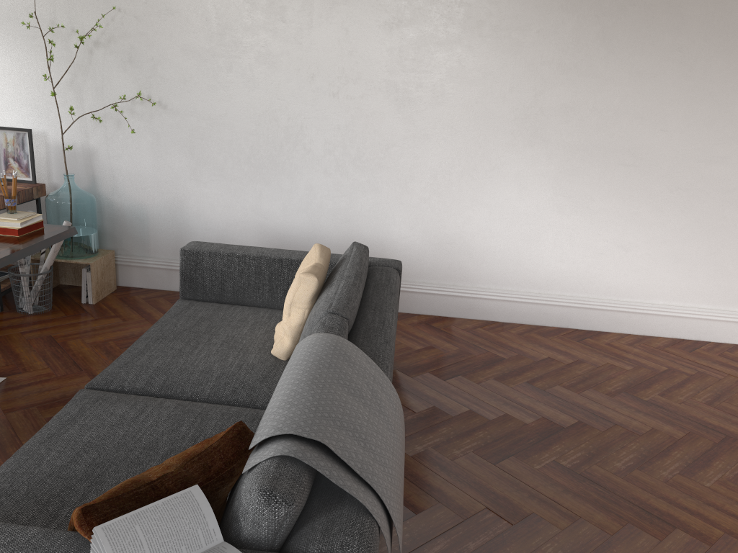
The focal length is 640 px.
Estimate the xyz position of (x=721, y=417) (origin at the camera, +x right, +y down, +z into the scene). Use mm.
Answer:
(1922, 697, 3488)

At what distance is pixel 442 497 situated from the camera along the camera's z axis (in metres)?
2.63

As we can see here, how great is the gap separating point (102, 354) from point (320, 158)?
6.25 feet

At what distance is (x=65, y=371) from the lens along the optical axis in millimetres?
3427

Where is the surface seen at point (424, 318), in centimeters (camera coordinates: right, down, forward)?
(40, 20, 461)

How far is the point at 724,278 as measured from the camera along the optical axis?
14.7 feet

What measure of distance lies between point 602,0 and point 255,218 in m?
2.68

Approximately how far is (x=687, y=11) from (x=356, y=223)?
249 centimetres

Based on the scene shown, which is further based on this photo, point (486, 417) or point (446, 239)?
point (446, 239)

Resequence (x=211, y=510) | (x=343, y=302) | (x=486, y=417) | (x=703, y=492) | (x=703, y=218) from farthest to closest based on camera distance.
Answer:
(x=703, y=218)
(x=486, y=417)
(x=703, y=492)
(x=343, y=302)
(x=211, y=510)

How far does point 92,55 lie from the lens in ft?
14.1

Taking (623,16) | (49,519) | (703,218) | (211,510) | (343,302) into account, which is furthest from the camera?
(703,218)

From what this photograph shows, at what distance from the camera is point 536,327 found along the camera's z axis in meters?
4.60

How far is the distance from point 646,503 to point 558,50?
111 inches

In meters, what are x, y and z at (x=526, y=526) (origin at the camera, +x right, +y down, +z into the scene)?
(0.62, 0.92, 2.50)

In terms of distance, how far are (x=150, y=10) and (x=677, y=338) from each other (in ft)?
14.0

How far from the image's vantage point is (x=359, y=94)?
168 inches

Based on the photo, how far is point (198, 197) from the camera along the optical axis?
456 centimetres

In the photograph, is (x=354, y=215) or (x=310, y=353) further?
(x=354, y=215)

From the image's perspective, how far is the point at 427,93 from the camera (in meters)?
4.23

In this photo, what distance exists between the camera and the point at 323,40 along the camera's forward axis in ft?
13.7

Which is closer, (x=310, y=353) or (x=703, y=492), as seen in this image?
(x=310, y=353)

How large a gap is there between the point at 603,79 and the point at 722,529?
9.20ft
